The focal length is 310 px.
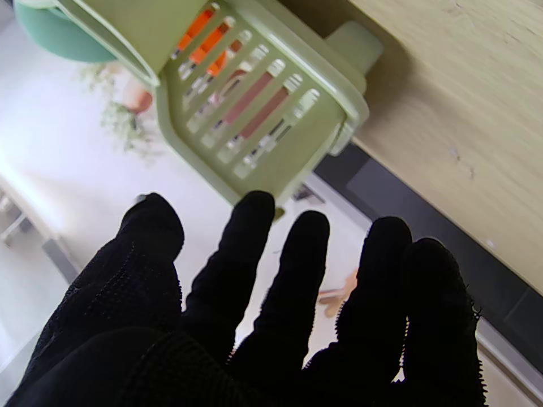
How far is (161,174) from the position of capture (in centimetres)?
81.9

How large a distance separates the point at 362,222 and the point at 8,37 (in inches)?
43.53

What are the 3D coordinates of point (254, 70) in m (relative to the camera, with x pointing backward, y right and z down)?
(-0.272, -0.016, -0.116)

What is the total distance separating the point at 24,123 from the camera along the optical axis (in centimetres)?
82.6

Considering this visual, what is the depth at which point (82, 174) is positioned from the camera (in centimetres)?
82.9

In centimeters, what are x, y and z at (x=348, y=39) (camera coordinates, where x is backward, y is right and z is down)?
(-28.0, 6.7, -14.4)

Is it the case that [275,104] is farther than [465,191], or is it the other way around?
[465,191]

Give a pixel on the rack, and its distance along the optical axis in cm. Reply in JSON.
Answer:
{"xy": [258, 147], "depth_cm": 27.6}

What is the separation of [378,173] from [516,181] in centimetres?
37.3

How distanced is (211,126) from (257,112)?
0.140 ft

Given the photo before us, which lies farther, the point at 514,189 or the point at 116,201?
the point at 116,201

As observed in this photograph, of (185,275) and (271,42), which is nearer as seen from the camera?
(271,42)

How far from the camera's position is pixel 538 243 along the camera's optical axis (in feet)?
1.23

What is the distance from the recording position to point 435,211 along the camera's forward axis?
624mm

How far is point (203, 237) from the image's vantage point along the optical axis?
0.78 m

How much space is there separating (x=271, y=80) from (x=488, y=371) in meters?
0.65

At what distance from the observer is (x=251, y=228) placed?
126mm

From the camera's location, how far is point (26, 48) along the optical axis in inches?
32.54
